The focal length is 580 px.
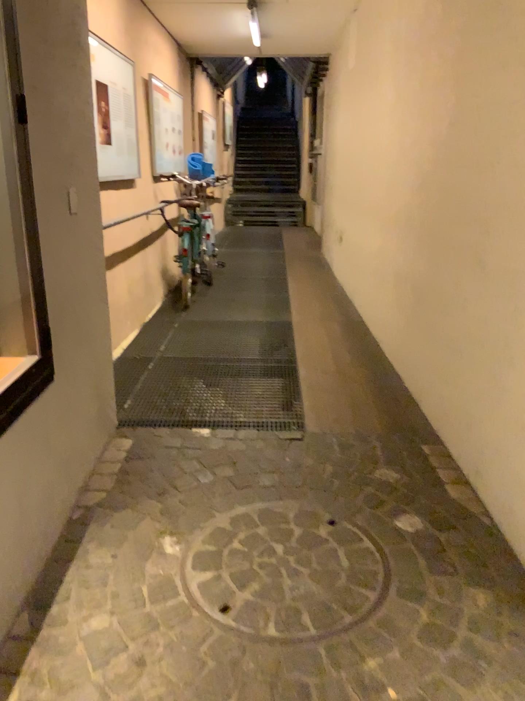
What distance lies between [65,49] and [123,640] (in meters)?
1.79

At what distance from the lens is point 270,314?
4.97 m

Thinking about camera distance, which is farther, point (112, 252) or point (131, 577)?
point (112, 252)

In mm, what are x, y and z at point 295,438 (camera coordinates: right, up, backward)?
(160, -450, -2744)

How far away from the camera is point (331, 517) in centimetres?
211

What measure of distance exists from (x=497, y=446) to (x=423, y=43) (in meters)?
2.25

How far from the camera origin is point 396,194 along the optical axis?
377 cm

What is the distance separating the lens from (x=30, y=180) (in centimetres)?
171

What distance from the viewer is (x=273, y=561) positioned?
1.87m

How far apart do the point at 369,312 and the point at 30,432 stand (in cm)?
338

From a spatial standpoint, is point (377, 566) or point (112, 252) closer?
point (377, 566)

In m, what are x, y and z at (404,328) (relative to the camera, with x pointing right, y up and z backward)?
(0.86, 0.09, -3.49)

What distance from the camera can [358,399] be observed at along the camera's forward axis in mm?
3186

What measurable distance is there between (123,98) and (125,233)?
920 mm

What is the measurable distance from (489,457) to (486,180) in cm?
104

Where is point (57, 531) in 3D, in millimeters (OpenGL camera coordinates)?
(-682, -629, -1942)

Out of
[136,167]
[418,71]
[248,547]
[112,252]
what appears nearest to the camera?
[248,547]

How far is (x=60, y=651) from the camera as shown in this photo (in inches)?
59.7

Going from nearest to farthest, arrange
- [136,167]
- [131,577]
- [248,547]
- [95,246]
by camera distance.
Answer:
[131,577] → [248,547] → [95,246] → [136,167]

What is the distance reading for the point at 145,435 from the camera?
2727mm

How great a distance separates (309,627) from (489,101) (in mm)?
1932

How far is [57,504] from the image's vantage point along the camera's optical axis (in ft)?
6.32

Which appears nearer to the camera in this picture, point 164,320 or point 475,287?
point 475,287
